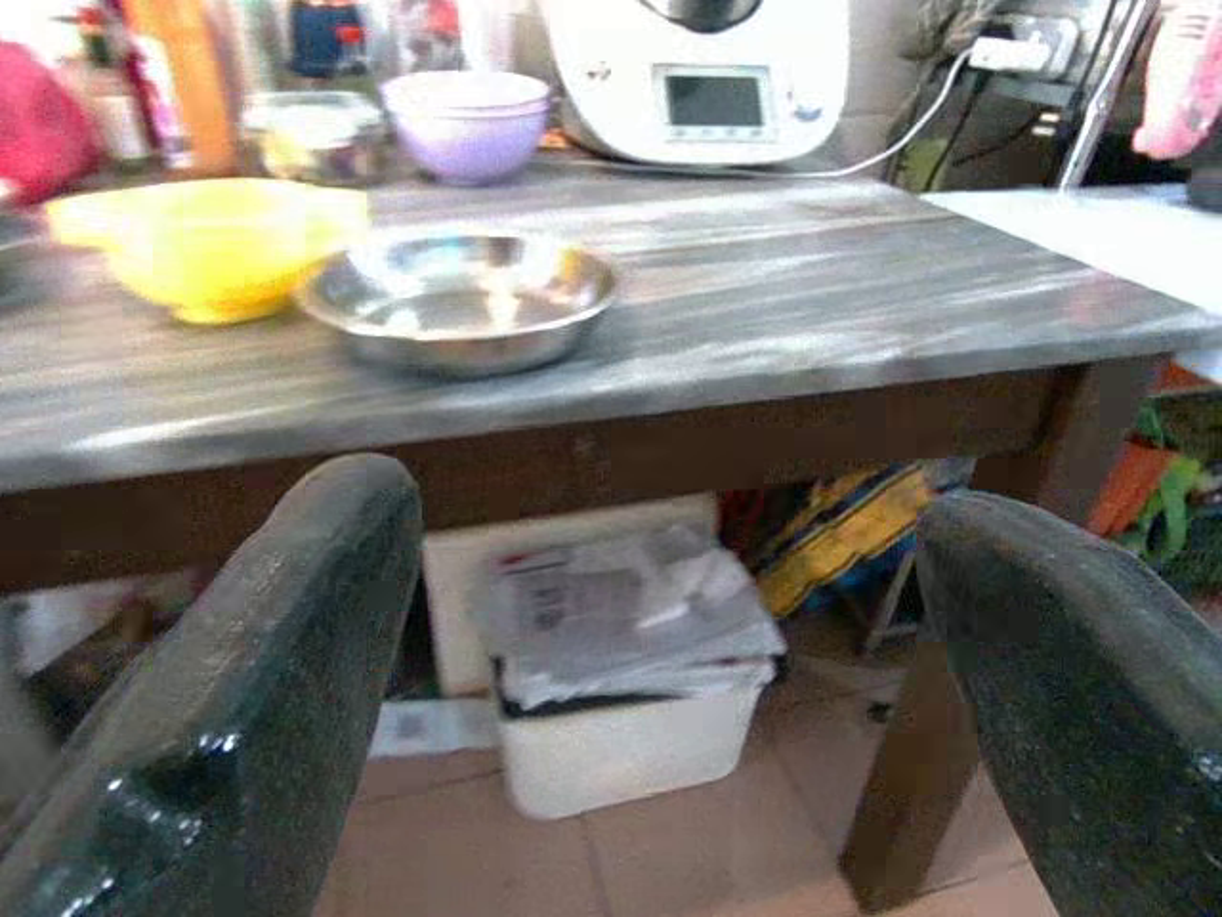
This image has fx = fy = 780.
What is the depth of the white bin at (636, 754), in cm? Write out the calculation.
Actual span ≈ 29.6 cm
Edges: (505, 768), (742, 744)
Apparent span = √((742 - 505)² + (768 - 744)²) = 238 px
Depth = focal length × actual span / apparent span = 780 × 29.6 / 238 = 97.0 cm
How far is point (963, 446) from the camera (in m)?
0.51
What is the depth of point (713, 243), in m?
0.57
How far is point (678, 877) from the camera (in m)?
0.90
